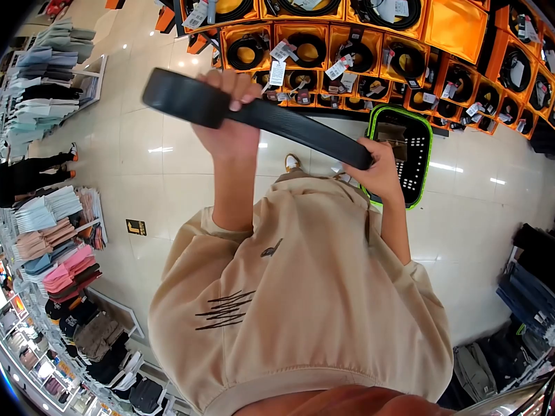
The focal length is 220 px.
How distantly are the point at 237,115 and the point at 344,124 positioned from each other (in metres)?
1.257

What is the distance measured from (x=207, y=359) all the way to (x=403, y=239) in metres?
0.375

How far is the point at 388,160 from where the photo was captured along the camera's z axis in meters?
0.296

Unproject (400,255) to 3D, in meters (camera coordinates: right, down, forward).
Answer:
(0.237, 0.091, 0.360)

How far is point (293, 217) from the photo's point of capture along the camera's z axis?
14.03 inches

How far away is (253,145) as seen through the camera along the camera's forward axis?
0.877ft

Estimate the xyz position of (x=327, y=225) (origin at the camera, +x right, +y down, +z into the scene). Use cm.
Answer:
(9.2, 3.3, 38.8)

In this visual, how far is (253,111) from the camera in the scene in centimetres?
23.7

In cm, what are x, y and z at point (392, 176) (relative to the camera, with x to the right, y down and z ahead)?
(18.5, -5.2, 30.8)

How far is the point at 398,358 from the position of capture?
17.2 centimetres

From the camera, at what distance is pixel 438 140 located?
4.061 ft

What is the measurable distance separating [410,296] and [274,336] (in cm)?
25.2

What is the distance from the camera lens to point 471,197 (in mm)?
1222

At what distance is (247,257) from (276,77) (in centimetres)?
51.0

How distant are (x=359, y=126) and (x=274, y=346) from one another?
1.396 metres

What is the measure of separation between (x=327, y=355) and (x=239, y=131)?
265 mm

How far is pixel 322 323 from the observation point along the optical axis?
201 mm

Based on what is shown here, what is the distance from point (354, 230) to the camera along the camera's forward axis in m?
0.384
